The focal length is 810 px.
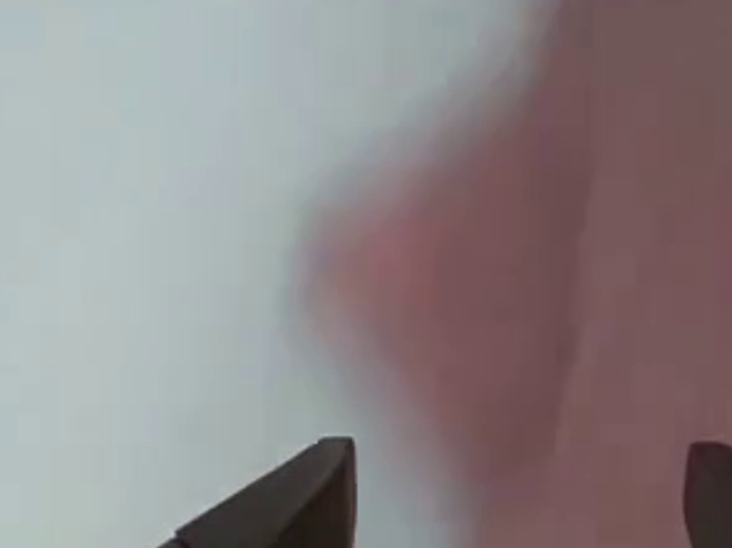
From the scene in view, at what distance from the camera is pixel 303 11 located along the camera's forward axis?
0.825 feet

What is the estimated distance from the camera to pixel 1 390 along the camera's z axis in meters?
0.26

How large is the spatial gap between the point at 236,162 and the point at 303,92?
0.096ft

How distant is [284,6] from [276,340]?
0.10m

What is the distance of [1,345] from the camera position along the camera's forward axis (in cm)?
26.2

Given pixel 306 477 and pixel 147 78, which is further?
pixel 147 78

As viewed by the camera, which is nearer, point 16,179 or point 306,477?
point 306,477

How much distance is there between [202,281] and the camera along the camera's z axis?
25.2 cm

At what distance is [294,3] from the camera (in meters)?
0.25

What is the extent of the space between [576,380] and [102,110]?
6.51 inches

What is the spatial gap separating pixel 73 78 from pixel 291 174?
0.07 m

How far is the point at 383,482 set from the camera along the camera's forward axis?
23.2 cm

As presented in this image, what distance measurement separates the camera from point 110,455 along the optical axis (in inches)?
9.98

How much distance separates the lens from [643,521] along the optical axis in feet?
0.68

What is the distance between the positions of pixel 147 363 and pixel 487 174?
0.12m

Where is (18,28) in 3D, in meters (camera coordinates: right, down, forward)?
(-0.106, -0.075, 0.264)

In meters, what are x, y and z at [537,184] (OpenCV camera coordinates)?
(0.050, -0.026, 0.234)

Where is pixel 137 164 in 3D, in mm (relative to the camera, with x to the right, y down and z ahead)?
(-69, -33, 257)

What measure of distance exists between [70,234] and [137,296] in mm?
28

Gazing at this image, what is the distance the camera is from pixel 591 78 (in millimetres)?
235
